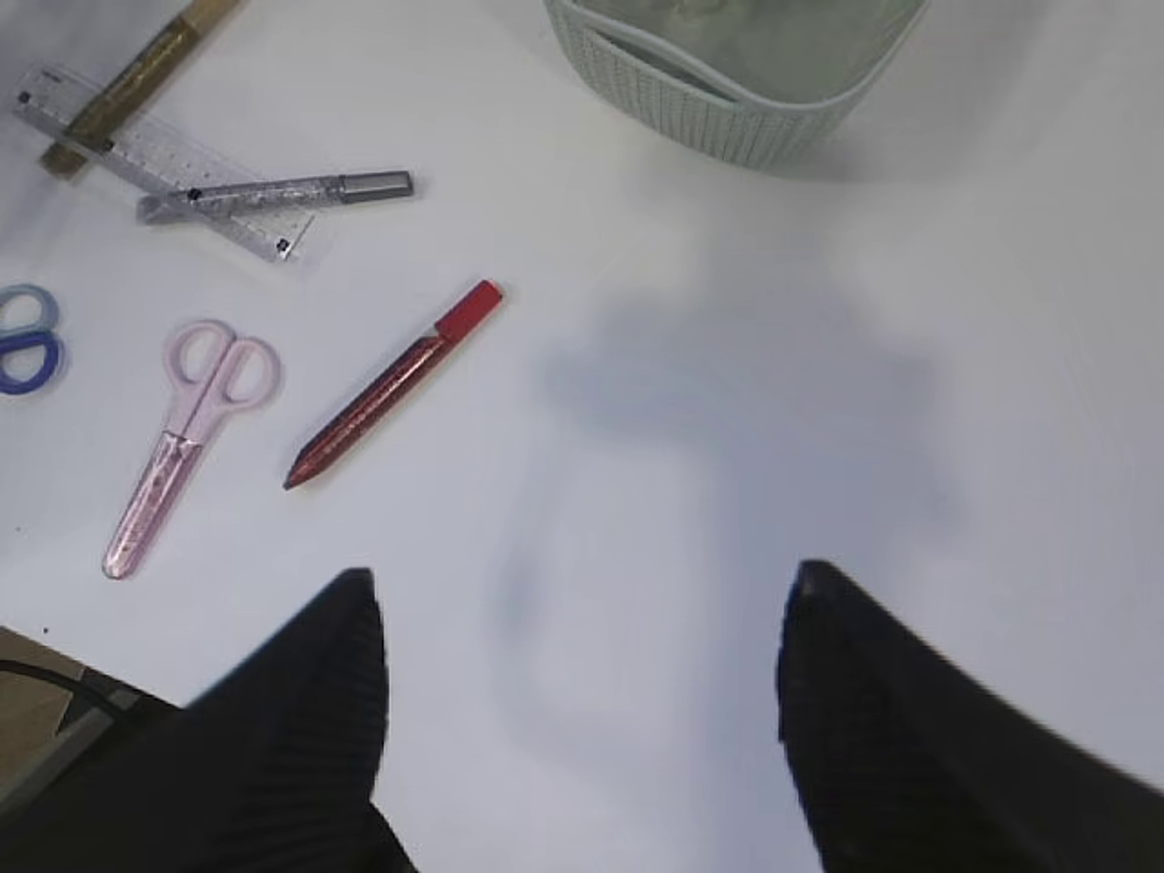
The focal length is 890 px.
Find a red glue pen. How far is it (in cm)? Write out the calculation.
Location: (393, 386)
Opposite edges: (284, 486), (498, 285)
Size in the image = √((498 - 284)² + (486 - 285)²) = 294 px
Actual size ≈ 13.1 cm
Distance from the camera = focal length × actual size / size in the image = 890 × 13.1 / 294 = 39.7 cm
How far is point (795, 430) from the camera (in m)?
0.405
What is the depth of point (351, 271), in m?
0.426
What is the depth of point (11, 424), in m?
0.419
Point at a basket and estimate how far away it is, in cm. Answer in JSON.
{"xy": [730, 91], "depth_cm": 33.7}
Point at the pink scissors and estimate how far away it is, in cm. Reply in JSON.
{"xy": [180, 439], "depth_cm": 41.3}
